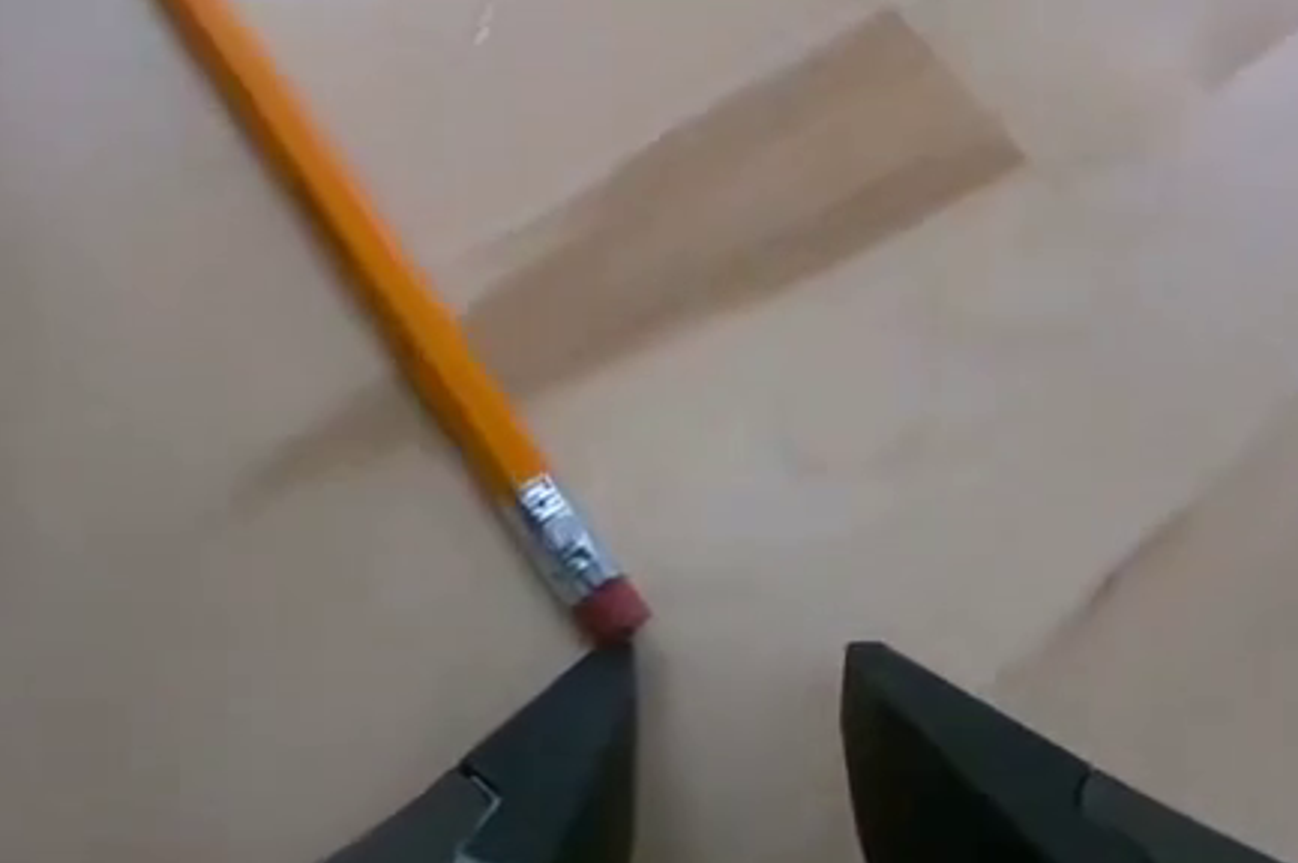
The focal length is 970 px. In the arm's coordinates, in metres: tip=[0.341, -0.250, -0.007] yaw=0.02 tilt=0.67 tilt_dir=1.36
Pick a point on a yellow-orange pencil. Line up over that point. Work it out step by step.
Yellow-orange pencil: pixel (451, 379)
Where the gripper would land: (748, 698)
Error right in the picture ~ -0.035 m
Error up in the picture ~ 0.037 m
Picture right, in the arm's axes = (cos(yaw), sin(yaw)) = (cos(0.02), sin(0.02)) = (1.000, 0.020)
Picture up, in the arm's axes = (-sin(yaw), cos(yaw)) = (-0.020, 1.000)
Move = error right * picture right + error up * picture up = -0.035 * (1.000, 0.020) + 0.037 * (-0.020, 1.000) = (-0.036, 0.036) m
New position = tip + move = (0.341, -0.250) + (-0.036, 0.036) = (0.305, -0.214) m
Distance to move = sqrt((-0.036)**2 + 0.036**2) = 0.051 m
Lined up before the move (within 0.02 m)? 0.051 >= 0.02, so no
